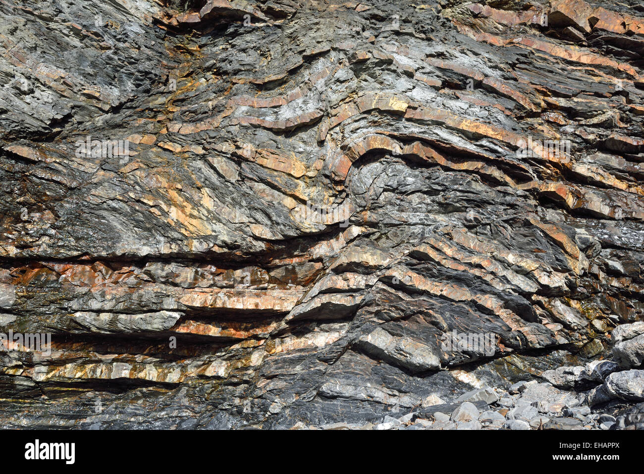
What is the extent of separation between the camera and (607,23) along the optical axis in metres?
11.4

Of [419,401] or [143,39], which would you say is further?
[143,39]

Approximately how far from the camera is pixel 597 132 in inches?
426

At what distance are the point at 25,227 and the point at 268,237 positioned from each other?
573 centimetres

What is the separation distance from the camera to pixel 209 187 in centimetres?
1049

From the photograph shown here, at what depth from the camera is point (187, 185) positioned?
1043 cm

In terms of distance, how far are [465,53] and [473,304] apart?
6.91 m

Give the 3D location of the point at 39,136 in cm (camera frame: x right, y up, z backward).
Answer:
(-720, 256, -1052)

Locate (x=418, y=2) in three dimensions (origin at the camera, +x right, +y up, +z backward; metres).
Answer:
(2.79, 6.75, -11.90)

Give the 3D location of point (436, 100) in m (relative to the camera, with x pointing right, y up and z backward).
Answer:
(2.98, 3.57, -10.77)

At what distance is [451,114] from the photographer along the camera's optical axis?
10500mm

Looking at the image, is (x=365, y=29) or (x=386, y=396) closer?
(x=386, y=396)

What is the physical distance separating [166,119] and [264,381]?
7.47 meters

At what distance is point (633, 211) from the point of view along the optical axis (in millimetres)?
10266

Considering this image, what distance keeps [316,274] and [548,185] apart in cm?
624

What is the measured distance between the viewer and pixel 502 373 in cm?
959

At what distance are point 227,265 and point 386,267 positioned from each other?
4.00m

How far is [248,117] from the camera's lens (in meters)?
10.9

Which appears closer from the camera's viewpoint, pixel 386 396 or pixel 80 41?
pixel 386 396

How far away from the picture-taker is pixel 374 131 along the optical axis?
34.5ft

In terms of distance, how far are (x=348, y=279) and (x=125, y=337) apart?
5514 mm
